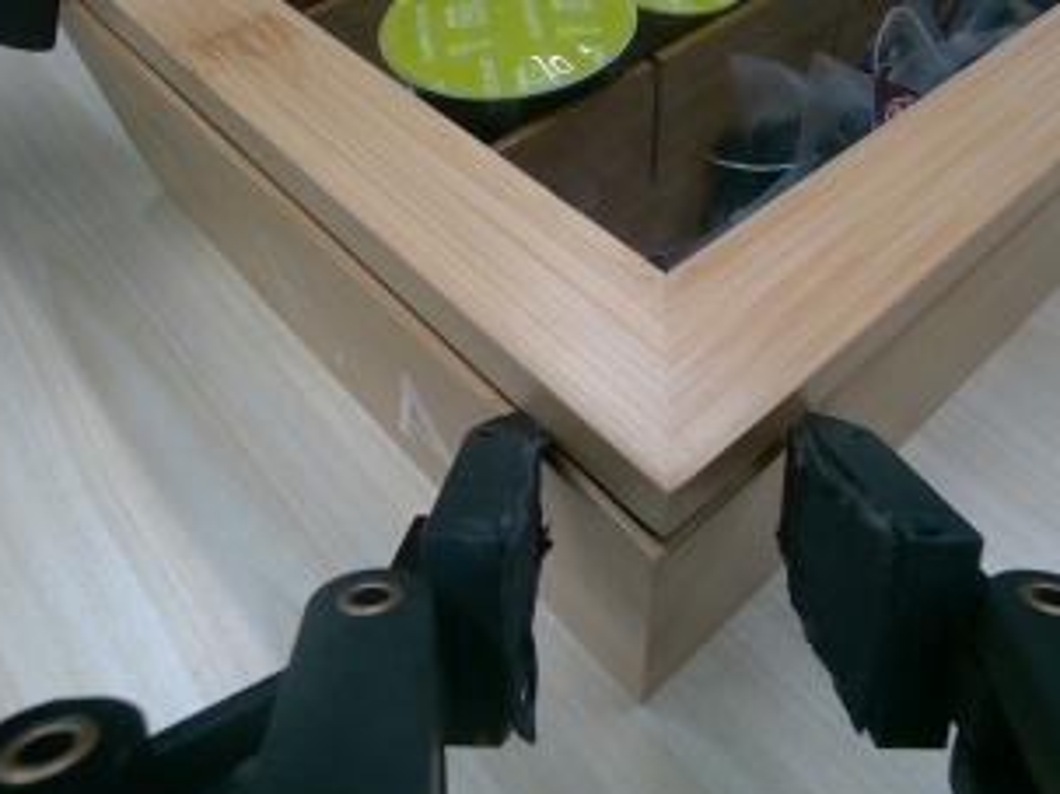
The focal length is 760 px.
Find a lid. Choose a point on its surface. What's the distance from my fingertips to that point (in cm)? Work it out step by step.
Where the fingertips would meet: pixel (656, 463), depth ≈ 11.2 cm
Lid: pixel (481, 50), depth ≈ 14.9 cm
Ahead = object depth − fingertip depth = 14.9 − 11.2 = 3.7 cm
Right of the fingertips ≈ -3.2 cm
Down from the fingertips ≈ -7.9 cm
Total distance = √(ahead² + right² + down²) = √(3.7² + (-3.2)² + (-7.9)²) = 9.3 cm
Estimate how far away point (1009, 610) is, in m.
0.06
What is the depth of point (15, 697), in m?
0.16
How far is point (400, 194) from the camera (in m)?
0.10
